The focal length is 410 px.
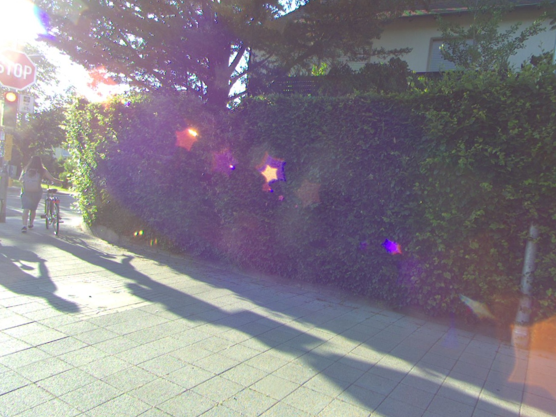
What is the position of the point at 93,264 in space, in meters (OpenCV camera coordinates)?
(-2.93, 0.87, 6.88)

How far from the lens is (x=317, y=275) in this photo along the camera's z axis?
246 inches

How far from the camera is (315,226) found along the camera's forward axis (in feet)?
20.2

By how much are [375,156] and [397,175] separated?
0.40 m

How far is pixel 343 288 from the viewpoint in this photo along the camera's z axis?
5.97 meters

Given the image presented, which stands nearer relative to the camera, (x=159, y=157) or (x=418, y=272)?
(x=418, y=272)

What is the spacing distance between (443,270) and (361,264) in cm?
114

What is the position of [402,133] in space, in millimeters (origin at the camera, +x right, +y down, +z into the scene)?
(1635, -950, 5332)

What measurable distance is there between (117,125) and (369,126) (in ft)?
17.0

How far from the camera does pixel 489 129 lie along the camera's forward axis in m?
4.70

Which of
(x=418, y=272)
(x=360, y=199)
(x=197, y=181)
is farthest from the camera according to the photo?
(x=197, y=181)

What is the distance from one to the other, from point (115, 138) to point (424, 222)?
5.86 meters

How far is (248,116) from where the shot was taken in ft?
22.2

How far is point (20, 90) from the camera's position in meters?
10.6

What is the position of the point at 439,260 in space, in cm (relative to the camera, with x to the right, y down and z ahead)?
(206, 63, 511)

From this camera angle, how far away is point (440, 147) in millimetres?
4970

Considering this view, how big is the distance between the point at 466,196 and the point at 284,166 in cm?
265

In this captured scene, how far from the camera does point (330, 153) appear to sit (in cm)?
588

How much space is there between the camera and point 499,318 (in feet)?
15.6

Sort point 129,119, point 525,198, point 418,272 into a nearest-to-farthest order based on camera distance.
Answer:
point 525,198, point 418,272, point 129,119

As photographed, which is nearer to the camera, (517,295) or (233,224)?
(517,295)

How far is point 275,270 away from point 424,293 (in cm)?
237

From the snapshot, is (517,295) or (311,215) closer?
(517,295)
